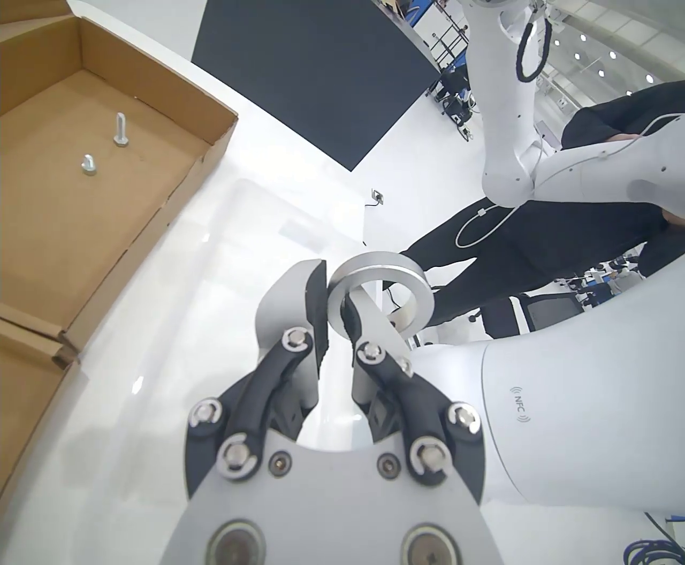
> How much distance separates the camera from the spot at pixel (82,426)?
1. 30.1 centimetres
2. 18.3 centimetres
2. 18.3 centimetres
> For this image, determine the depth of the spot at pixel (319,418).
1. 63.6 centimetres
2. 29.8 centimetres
2. 29.8 centimetres
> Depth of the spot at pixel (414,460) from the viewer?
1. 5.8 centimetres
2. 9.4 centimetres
1. 5.8 centimetres
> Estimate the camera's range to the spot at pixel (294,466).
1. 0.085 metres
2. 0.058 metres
2. 0.058 metres
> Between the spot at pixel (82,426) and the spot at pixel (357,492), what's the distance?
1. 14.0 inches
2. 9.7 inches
2. 9.7 inches
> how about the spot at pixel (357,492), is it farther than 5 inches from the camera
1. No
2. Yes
1. No
